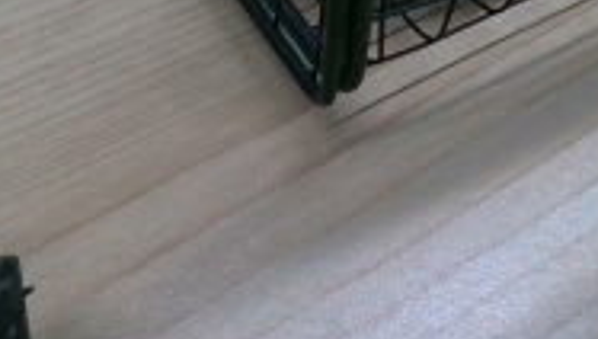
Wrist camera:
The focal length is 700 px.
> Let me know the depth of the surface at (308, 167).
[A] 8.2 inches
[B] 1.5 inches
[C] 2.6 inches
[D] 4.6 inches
[D] 4.6 inches
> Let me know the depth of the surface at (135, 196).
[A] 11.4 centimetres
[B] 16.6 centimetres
[A] 11.4 centimetres
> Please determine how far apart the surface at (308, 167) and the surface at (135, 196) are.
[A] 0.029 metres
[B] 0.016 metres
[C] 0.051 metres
[A] 0.029 metres
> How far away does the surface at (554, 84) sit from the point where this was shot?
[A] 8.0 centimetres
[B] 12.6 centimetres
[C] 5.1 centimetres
[B] 12.6 centimetres
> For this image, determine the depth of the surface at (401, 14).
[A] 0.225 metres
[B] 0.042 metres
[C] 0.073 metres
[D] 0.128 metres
[D] 0.128 metres
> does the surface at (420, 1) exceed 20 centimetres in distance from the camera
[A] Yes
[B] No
[B] No
